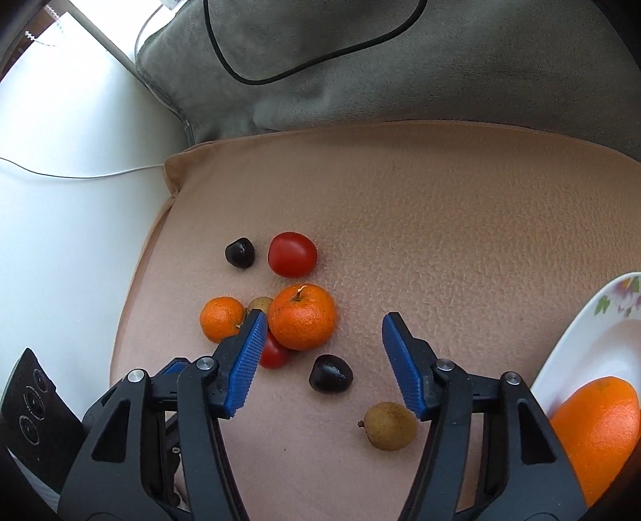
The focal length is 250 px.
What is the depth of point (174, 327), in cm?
21.3
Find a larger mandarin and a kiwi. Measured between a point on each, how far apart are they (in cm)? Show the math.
Larger mandarin: at (302, 316), depth ≈ 13.1 cm
Kiwi: at (388, 425), depth ≈ 9.3 cm
Difference across the image ≈ 6.4 cm
Depth difference = 13.1 − 9.3 = 3.8 cm
Distance = √(difference across the image² + depth difference²) = √(6.4² + 3.8²) = 7.4 cm
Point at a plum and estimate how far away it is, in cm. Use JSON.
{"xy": [330, 373], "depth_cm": 12.4}
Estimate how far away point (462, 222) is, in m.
0.138
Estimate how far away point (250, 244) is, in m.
0.199
